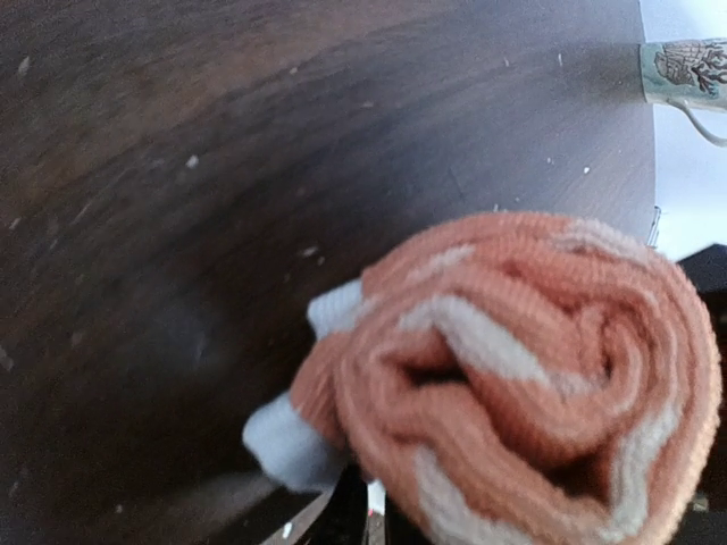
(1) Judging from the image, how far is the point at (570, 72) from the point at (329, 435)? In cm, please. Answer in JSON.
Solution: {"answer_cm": 19.9}
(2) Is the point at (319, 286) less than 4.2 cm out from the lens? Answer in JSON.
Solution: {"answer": false}
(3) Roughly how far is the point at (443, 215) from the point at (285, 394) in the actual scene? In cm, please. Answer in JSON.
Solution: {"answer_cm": 6.5}
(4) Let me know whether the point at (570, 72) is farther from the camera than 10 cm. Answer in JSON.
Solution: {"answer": true}
